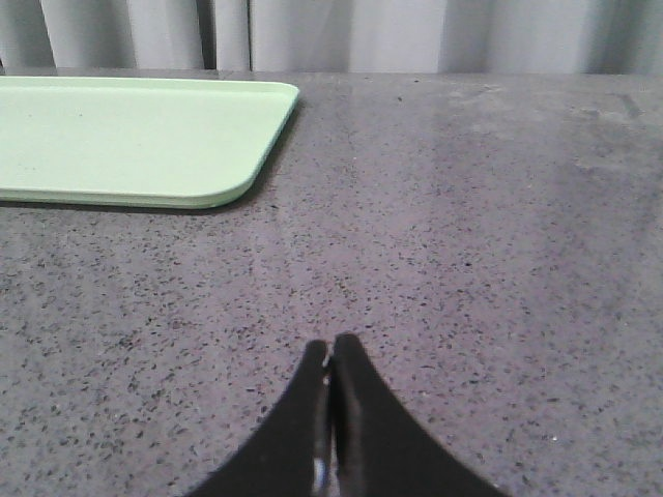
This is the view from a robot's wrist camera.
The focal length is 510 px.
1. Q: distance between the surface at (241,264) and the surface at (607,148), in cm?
about 30.4 cm
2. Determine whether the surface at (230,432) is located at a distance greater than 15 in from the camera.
no
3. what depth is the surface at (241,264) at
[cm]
about 26.4 cm
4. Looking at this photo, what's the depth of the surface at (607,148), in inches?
about 15.6 in
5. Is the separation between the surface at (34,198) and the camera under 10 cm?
no
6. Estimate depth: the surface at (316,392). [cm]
about 8.8 cm
